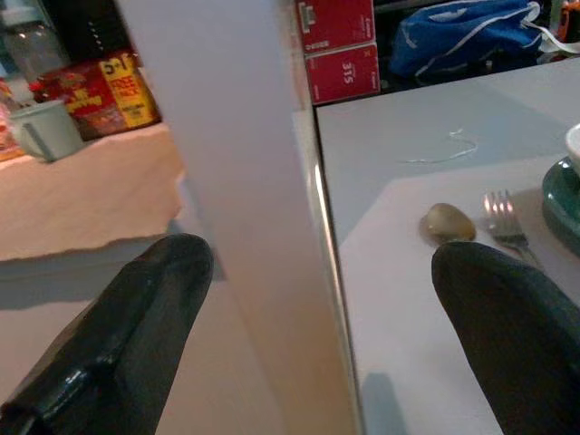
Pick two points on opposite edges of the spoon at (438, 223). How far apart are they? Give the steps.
True size ≈ 4.2 cm
Opposite edges: (419, 227), (470, 219)
Apparent size = √((470 - 419)² + (227 - 219)²) = 52 px
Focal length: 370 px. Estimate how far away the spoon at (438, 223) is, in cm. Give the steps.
Distance = focal length · true size / apparent size = 370 · 4.2 / 52 = 29.9 cm
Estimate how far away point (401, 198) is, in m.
0.380
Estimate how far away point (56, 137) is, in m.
0.531
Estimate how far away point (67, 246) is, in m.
0.293
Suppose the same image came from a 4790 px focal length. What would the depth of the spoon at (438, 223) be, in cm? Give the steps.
Distance = focal length · true size / apparent size = 4790 · 4.2 / 52 = 386.9 cm
